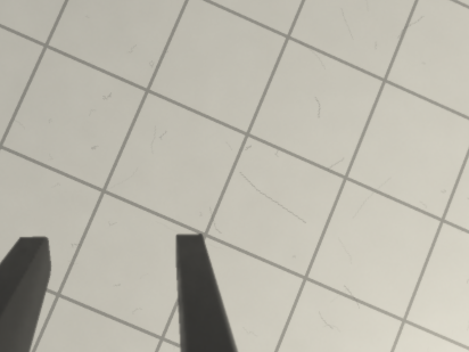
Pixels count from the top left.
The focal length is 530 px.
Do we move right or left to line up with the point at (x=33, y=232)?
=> Left.
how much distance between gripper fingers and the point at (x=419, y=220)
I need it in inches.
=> 7.5 inches.
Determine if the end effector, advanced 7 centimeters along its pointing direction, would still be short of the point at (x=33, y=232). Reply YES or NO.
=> YES.
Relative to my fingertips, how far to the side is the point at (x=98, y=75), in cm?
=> Left 1.8 centimeters.
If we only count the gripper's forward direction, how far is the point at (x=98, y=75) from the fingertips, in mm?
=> 147 millimeters.
